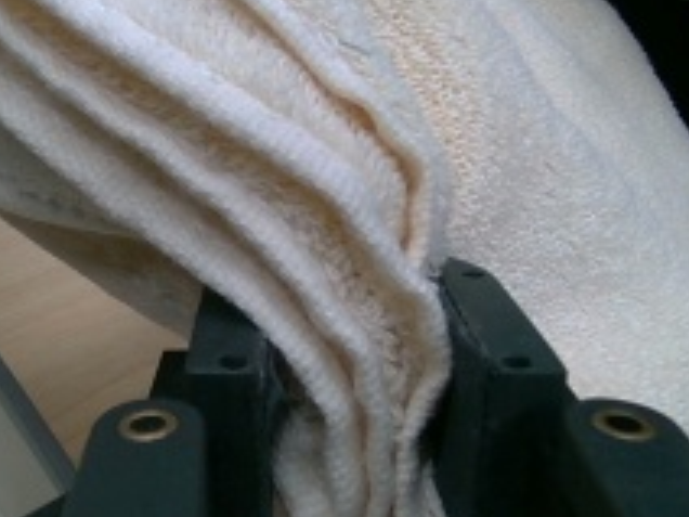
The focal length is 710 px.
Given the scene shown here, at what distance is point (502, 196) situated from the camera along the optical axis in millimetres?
108

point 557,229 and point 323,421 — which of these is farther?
point 557,229

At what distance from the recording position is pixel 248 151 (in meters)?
0.081

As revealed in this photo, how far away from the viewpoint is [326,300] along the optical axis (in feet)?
0.276

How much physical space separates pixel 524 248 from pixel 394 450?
40 millimetres

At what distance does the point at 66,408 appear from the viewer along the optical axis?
28.1 cm

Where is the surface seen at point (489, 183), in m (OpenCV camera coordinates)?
(0.021, -0.011, 0.107)

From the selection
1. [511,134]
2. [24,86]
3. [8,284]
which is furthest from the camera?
[8,284]

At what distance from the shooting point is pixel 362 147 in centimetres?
8.8

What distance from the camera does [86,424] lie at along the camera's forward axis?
278 millimetres

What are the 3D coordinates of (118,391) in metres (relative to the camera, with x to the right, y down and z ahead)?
(-0.097, 0.057, 0.292)

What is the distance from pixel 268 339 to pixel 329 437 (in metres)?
0.015

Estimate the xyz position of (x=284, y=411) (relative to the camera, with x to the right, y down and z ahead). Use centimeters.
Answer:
(-0.8, 2.0, 9.0)

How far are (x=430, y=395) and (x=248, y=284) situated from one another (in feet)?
0.086

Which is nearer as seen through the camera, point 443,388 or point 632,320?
point 443,388

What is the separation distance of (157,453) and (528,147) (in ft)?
0.249

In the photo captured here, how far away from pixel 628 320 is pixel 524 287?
0.022 meters

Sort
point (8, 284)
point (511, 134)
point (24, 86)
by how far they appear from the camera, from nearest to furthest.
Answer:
point (24, 86) < point (511, 134) < point (8, 284)

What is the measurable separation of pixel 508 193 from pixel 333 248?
36 mm

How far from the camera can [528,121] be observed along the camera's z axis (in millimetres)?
118

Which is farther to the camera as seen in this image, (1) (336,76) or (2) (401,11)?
(2) (401,11)

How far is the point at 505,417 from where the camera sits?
78mm

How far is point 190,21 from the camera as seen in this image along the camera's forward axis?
82mm
